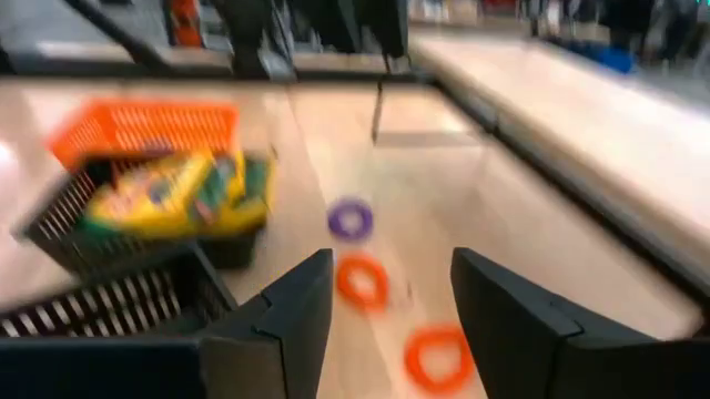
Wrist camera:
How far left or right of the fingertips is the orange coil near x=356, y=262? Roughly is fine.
left: 0.01 m
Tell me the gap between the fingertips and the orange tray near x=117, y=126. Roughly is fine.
roughly 0.42 m
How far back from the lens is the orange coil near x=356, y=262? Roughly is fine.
roughly 0.32 m
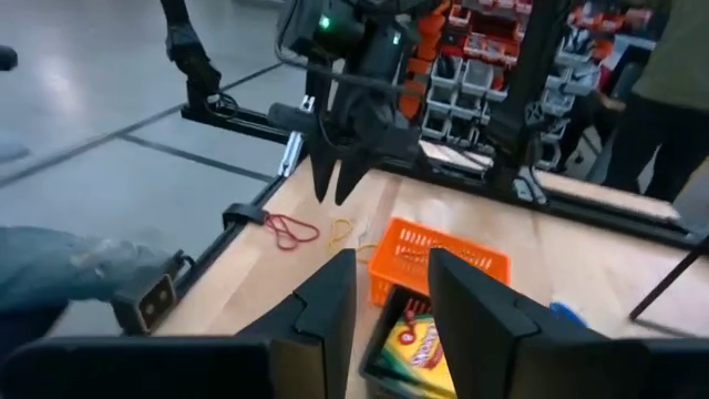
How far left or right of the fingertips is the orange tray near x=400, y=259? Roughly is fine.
right: 0.05 m
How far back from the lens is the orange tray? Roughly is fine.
roughly 0.48 m
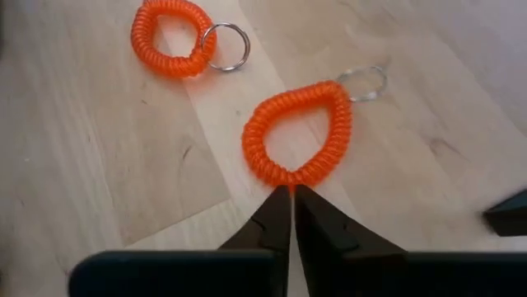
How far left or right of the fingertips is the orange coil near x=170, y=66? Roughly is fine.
left: 0.06 m
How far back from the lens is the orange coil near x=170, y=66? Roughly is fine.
roughly 0.13 m
